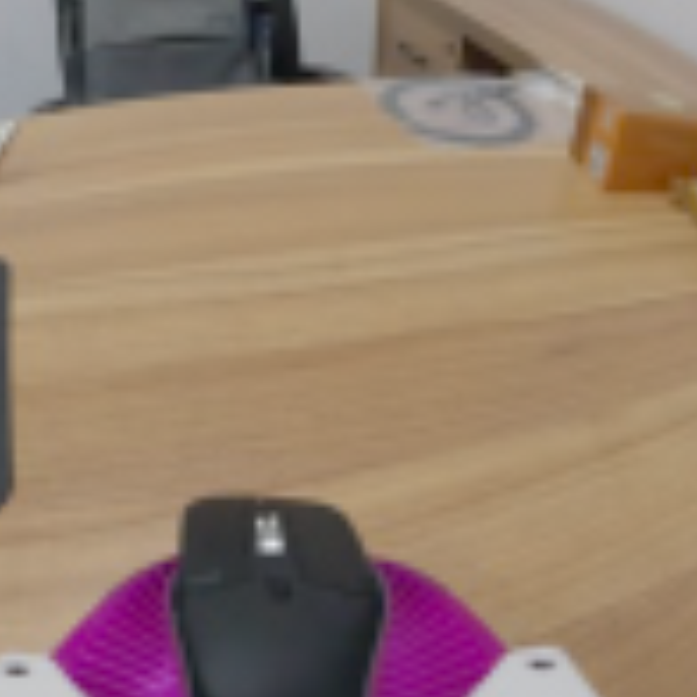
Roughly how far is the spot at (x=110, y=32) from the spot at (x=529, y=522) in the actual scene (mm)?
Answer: ~909 mm
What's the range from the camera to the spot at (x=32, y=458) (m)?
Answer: 0.266 m, roughly.
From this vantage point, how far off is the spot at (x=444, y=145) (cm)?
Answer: About 52.9 cm.
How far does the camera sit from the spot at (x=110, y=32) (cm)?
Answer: 82.2 cm from the camera.
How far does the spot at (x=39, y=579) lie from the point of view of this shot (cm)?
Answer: Maybe 22.4 cm.
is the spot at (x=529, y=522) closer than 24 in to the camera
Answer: yes
